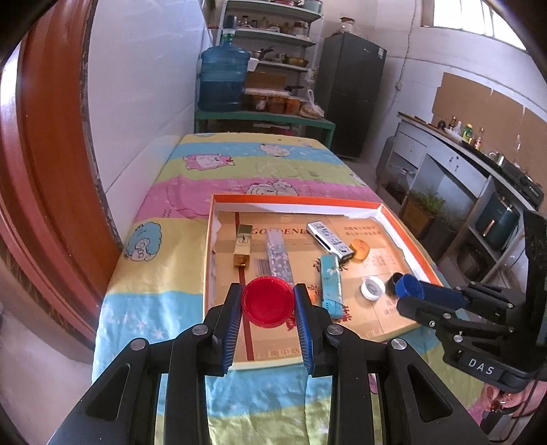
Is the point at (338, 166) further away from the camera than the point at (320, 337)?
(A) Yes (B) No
A
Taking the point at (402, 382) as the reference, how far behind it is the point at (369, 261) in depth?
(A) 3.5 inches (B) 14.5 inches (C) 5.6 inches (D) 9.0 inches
D
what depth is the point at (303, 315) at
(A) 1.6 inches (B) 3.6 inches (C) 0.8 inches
B
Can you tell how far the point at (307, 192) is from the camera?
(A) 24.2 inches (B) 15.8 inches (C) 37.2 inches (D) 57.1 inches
B
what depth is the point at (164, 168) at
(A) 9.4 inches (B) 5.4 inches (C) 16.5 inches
C
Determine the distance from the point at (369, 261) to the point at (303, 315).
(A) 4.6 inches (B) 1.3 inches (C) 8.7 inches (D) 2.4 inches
C
